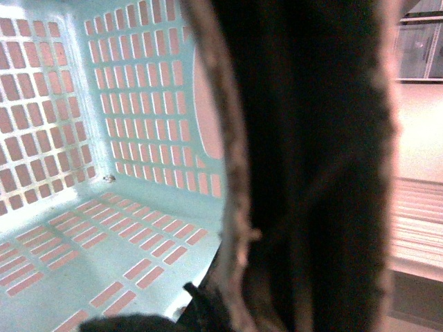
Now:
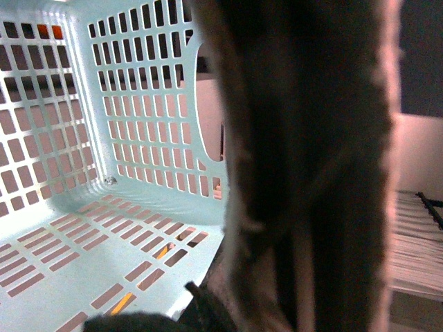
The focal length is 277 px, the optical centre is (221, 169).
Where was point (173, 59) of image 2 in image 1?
moved
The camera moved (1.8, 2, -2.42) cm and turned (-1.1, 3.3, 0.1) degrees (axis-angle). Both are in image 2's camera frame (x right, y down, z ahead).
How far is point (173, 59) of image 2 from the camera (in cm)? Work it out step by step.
In image 1: it moved, so can't triangulate
Depth ≈ 26.8 cm
